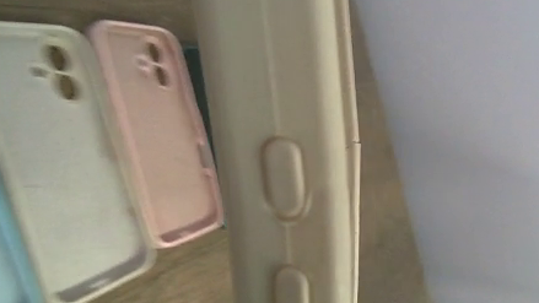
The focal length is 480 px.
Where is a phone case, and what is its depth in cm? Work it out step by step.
Position in the image: (32, 74)
Opposite edges: (12, 22), (111, 288)
Span in pixels = √((111 − 12)² + (288 − 22)²) = 284 px
True span ≈ 15.4 cm
Depth = focal length × true span ÷ span in pixels = 480 × 15.4 ÷ 284 = 26.0 cm
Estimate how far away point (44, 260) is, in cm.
24.6
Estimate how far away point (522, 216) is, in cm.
79.0
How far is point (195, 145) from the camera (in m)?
0.364
